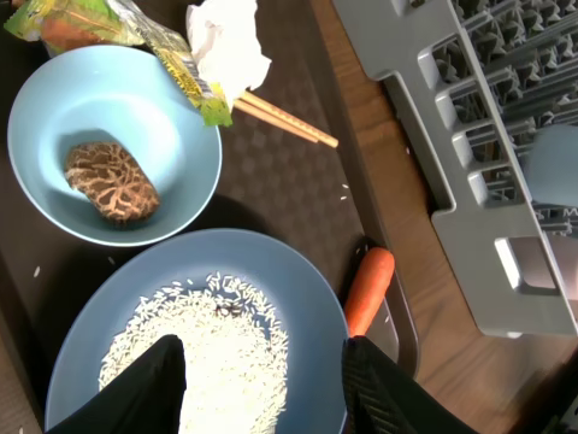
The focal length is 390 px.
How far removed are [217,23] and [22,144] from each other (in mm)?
160

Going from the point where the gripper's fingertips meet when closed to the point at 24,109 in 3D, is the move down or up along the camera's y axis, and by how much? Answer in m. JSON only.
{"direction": "up", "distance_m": 0.092}

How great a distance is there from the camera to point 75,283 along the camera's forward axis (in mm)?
247

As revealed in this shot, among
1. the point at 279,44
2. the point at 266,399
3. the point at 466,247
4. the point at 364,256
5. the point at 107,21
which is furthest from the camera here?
the point at 466,247

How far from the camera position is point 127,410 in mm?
59

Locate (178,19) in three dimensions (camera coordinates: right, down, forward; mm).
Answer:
(-86, -153, 299)

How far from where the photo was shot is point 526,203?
0.35 metres

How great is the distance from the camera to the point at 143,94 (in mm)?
261

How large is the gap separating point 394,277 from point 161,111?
0.838 ft

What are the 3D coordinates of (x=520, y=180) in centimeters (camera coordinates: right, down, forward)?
(19.8, -3.1, 34.4)

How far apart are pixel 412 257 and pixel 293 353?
17.0 centimetres

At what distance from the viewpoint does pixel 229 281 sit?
298 millimetres

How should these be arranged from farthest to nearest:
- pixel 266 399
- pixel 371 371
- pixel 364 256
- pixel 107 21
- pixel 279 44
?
1. pixel 364 256
2. pixel 279 44
3. pixel 266 399
4. pixel 107 21
5. pixel 371 371

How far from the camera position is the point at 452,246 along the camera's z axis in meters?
0.42

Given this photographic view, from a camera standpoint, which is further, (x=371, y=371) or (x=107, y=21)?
(x=107, y=21)

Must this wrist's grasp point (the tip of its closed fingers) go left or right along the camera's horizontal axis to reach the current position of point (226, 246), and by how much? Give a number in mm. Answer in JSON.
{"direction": "left", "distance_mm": 37}

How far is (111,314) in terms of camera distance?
0.24 m

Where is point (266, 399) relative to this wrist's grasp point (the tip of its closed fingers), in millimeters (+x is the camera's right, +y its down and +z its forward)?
(-11, 109, 210)

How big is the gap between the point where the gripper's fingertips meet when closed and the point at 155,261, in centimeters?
16.8

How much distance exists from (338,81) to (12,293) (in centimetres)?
31.8

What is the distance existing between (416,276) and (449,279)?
53 millimetres

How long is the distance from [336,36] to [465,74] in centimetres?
12.4

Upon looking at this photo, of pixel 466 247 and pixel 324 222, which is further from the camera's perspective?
pixel 466 247

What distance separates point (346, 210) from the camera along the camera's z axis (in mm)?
367

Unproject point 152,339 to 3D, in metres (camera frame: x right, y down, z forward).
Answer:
(-0.095, 0.085, 0.265)

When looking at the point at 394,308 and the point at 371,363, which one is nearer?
the point at 371,363

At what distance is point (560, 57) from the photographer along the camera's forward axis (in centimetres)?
55.5
